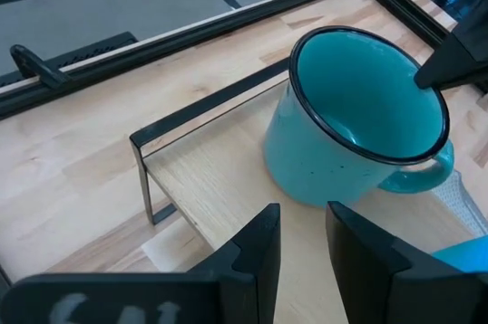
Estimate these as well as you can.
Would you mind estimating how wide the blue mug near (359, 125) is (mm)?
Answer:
~121 mm
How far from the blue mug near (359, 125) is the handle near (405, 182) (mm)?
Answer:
~59 mm
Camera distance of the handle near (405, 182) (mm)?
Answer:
~230 mm
